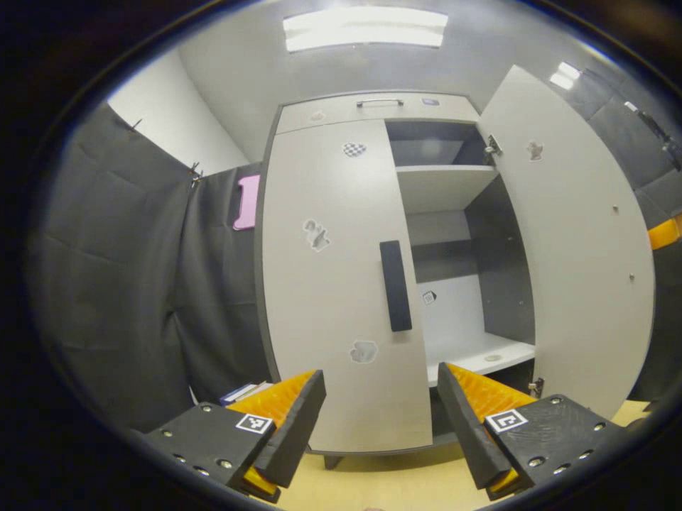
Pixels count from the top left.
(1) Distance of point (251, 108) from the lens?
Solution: 1658 mm
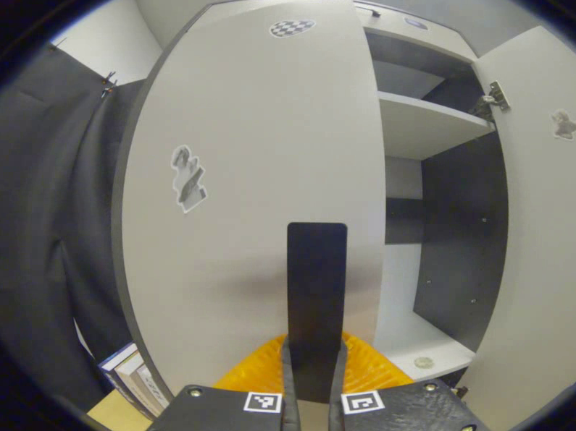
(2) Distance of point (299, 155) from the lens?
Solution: 163 mm
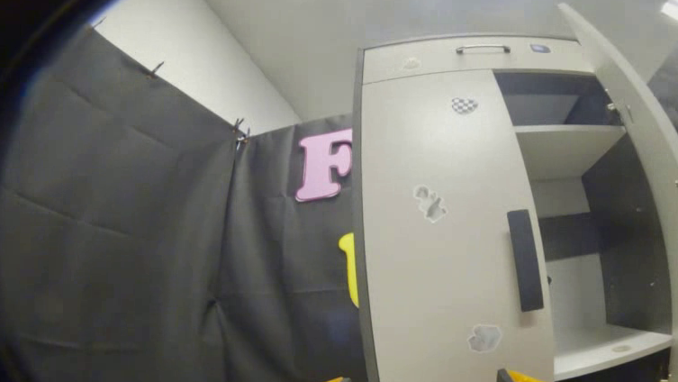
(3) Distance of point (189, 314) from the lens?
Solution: 827 mm
